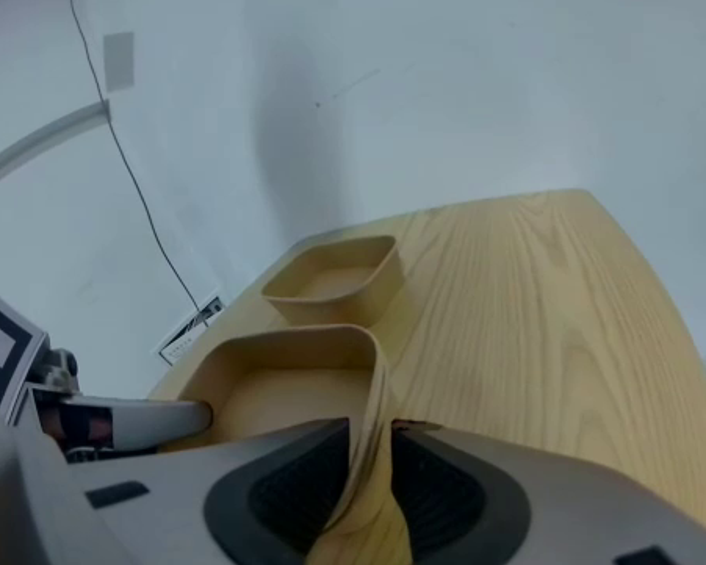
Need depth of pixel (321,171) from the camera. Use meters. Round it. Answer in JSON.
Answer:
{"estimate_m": 0.45}
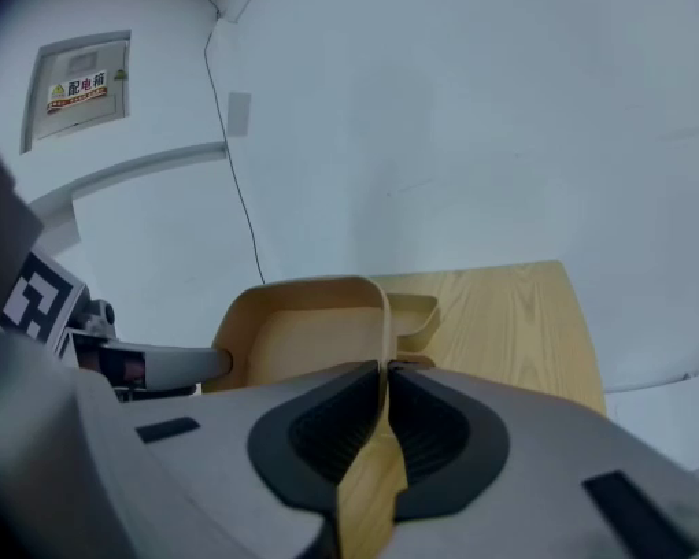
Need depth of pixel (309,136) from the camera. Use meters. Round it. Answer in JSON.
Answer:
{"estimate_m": 0.58}
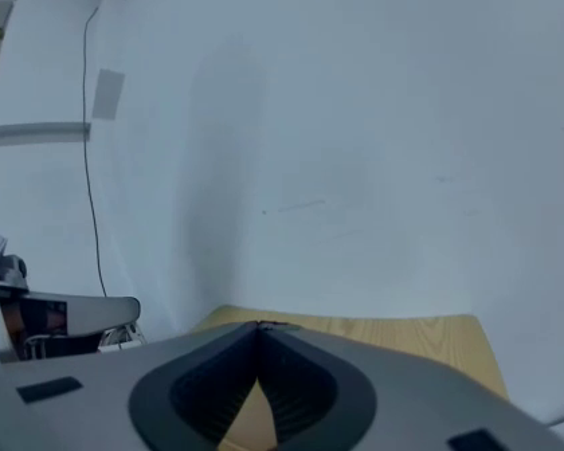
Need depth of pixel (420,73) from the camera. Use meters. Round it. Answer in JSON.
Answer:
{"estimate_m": 0.24}
